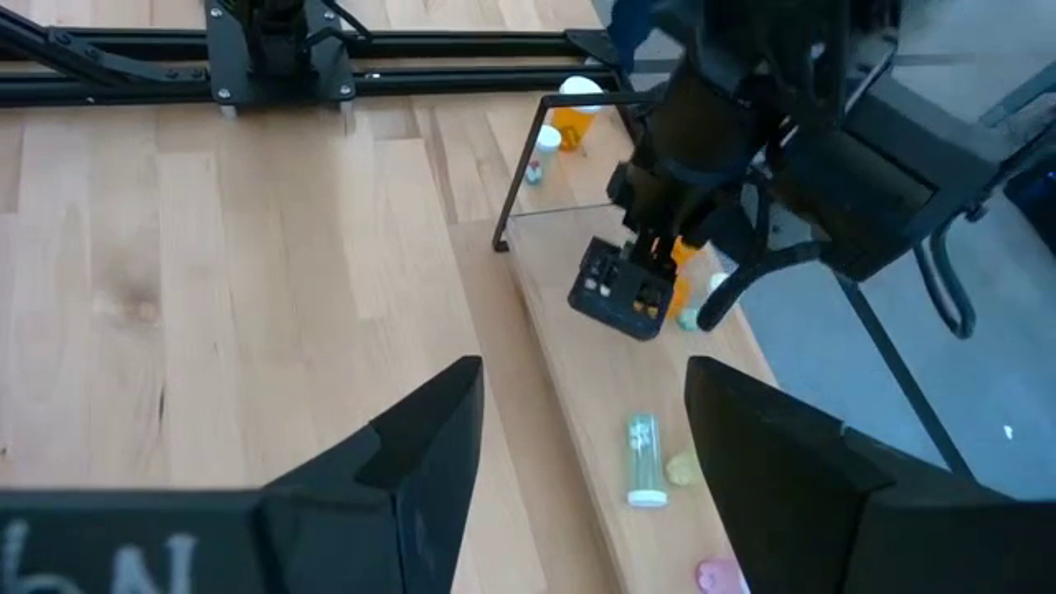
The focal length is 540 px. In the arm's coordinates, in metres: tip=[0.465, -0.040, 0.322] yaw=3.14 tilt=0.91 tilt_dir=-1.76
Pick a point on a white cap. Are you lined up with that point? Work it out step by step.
White cap: at (647, 497)
Going straight down, the gripper lands at: (438, 535)
Gap right in the image ≈ 0.145 m
Gap up in the image ≈ 0.025 m
Image right, in the arm's axes = (cos(yaw), sin(yaw)) = (cos(3.14), sin(3.14)) = (-1.000, 0.002)
Image up, in the arm's axes = (-sin(yaw), cos(yaw)) = (-0.002, -1.000)
Move = gap right × image right + gap up × image up = 0.145 × (-1.000, 0.002) + 0.025 × (-0.002, -1.000) = (-0.145, -0.025) m
New position = tip + move = (0.465, -0.040) + (-0.145, -0.025) = (0.320, -0.065) m
Length of the move = √((-0.145)² + (-0.025)²) = 0.147 m
Lined up (within 0.02 m)? 0.147 ≥ 0.02, so no
